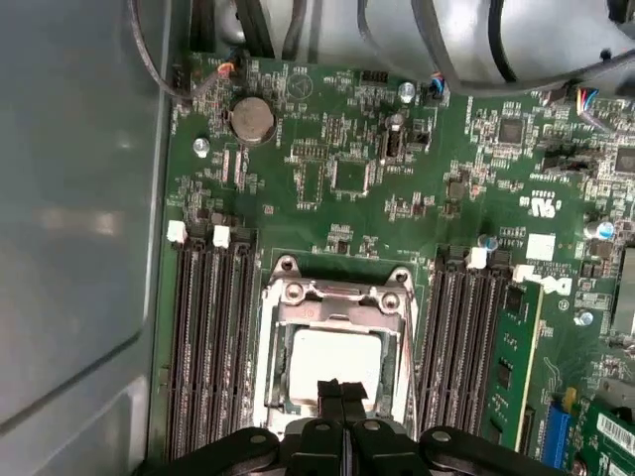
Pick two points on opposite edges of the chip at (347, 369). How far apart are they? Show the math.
Real span ≈ 4.3 cm
Edges: (290, 367), (379, 371)
Span in the image = √((379 - 290)² + (371 - 367)²) = 89 px
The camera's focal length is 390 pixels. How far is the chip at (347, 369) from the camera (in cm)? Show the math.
Depth = focal length · real span / span in the image = 390 · 4.3 / 89 = 18.8 cm
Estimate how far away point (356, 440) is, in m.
0.104
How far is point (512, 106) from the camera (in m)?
0.185
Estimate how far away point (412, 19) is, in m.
0.196
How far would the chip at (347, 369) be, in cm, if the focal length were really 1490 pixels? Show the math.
Depth = focal length · real span / span in the image = 1490 · 4.3 / 89 = 72.0 cm
